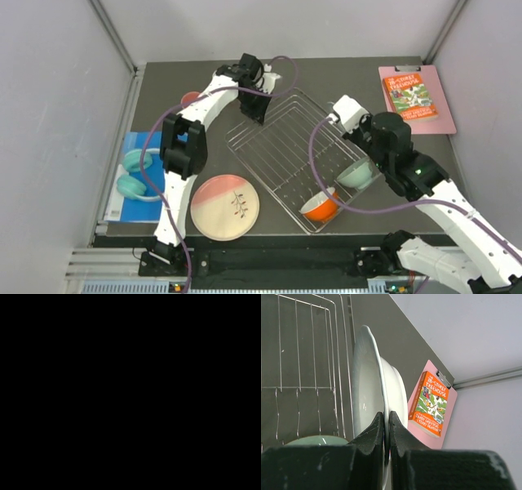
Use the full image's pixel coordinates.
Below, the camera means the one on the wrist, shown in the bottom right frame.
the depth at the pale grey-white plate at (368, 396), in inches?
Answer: 9.7 in
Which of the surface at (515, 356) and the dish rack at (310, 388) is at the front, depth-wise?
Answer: the dish rack at (310, 388)
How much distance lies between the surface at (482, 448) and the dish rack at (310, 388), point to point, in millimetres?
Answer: 512 mm
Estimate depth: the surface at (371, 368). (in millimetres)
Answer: 228 mm
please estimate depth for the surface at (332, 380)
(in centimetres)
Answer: 38.1 cm
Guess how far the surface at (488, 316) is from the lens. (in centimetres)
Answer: 48.2 cm
